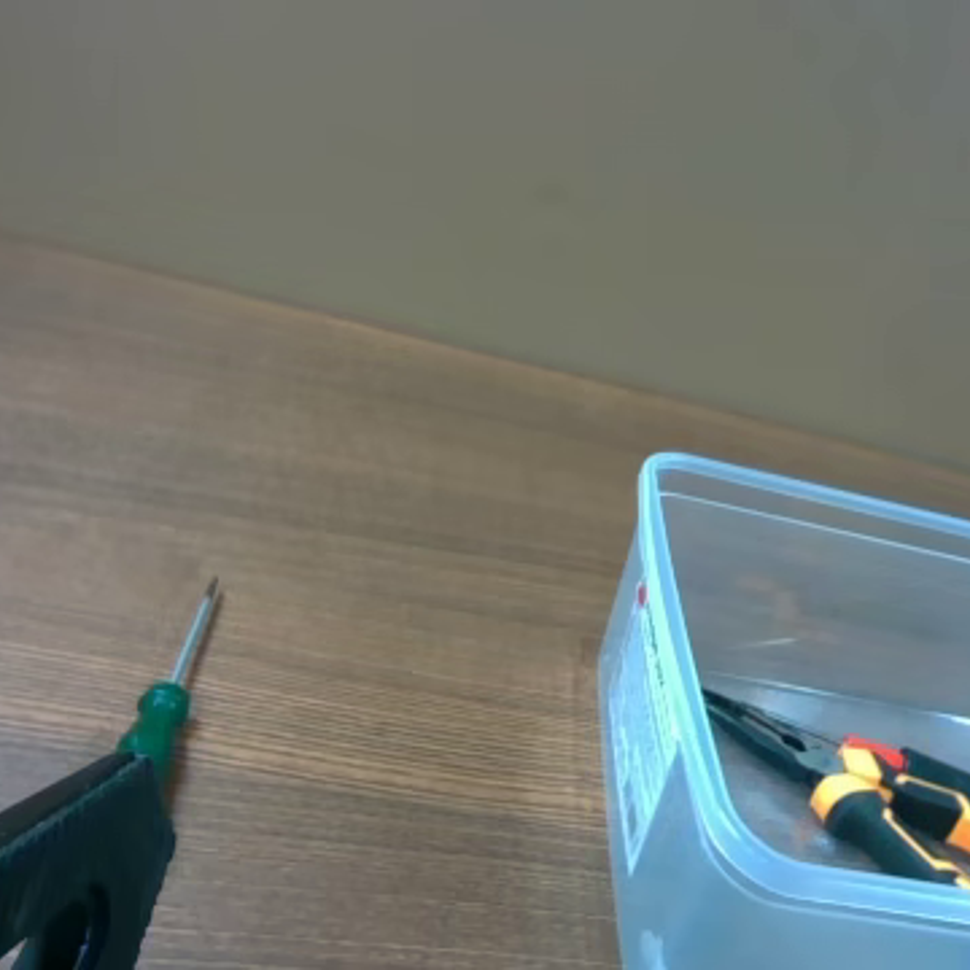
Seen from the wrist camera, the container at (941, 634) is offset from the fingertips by sixteen centimetres to the right.
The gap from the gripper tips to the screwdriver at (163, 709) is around twenty-three centimetres.
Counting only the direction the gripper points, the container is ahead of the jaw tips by twenty-five centimetres.
